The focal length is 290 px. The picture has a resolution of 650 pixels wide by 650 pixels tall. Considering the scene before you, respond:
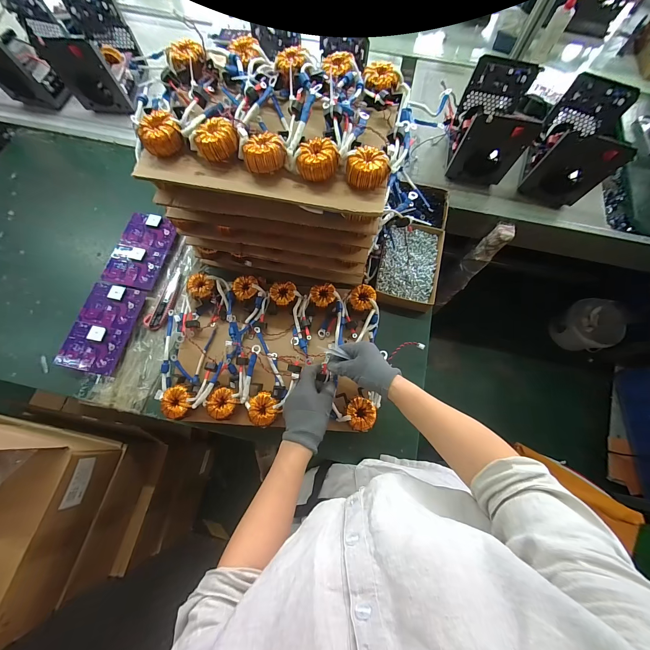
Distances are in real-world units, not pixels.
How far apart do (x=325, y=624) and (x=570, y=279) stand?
1513 mm

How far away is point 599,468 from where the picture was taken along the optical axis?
123.6cm

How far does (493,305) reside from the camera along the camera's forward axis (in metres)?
1.360

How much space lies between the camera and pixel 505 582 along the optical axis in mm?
223

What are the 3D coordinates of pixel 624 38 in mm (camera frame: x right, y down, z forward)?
(1058, -1009, 1006)

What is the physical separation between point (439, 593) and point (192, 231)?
0.644 meters

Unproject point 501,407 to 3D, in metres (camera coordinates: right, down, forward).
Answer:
(0.842, 0.392, 1.358)

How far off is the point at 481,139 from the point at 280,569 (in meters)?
0.898

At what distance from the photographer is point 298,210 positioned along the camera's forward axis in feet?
1.559

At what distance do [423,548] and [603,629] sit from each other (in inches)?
4.53

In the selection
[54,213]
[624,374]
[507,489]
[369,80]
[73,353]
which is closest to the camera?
[507,489]

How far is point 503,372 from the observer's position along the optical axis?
137.7 cm

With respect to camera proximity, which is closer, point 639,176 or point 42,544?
point 42,544

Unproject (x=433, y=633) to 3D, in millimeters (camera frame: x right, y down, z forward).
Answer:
(73, 209, 193)

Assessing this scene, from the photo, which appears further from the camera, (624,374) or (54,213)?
(624,374)

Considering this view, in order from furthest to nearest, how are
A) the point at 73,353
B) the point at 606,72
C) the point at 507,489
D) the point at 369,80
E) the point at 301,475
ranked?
the point at 606,72 → the point at 73,353 → the point at 369,80 → the point at 301,475 → the point at 507,489

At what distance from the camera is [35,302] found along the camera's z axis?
2.210 ft

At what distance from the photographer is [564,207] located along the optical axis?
0.770m

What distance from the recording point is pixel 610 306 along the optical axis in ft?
3.878

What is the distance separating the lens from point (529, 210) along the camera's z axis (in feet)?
2.549

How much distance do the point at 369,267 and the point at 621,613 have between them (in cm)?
59.9

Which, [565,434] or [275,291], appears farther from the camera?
[565,434]

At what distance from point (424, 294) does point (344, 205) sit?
32.2cm
